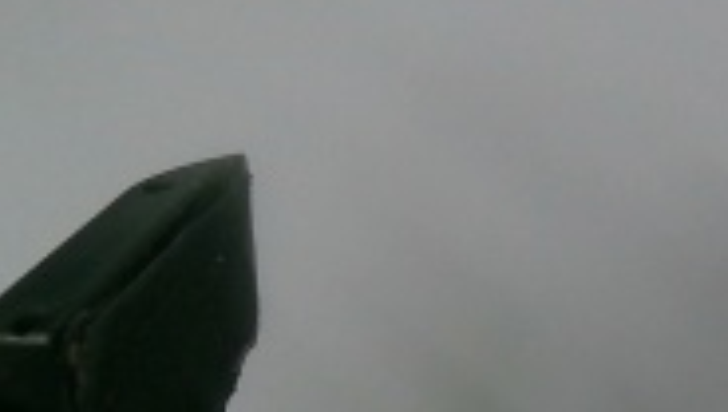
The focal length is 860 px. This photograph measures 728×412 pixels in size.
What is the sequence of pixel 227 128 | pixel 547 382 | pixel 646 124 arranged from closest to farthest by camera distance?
pixel 547 382
pixel 646 124
pixel 227 128

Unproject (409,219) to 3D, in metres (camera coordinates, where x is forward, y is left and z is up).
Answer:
(0.197, -0.011, -0.003)

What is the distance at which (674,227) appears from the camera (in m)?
0.18

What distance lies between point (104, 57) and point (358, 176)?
0.08 metres

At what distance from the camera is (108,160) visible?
8.80 inches

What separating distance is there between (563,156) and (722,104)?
41 mm

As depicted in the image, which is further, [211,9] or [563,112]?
[211,9]

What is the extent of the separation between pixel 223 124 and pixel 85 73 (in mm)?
45

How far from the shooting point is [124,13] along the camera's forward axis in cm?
24.9

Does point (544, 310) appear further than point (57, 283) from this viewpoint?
Yes

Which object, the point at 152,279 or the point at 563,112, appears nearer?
the point at 152,279

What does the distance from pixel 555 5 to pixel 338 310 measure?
97mm

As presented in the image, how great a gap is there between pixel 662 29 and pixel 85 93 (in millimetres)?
150

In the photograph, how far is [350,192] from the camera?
0.20 m

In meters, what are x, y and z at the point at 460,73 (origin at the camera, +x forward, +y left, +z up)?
(0.215, -0.025, 0.033)

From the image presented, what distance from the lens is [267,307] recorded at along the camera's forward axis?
194 millimetres

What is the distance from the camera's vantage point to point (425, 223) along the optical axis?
19.5cm

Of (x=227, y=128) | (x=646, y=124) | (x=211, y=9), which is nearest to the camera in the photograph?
(x=646, y=124)

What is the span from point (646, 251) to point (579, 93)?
45 millimetres

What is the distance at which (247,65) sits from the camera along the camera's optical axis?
0.23 meters

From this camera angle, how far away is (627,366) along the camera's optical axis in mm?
169

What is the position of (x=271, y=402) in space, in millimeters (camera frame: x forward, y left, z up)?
(183, 18, -40)

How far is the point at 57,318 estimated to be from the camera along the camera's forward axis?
69 millimetres
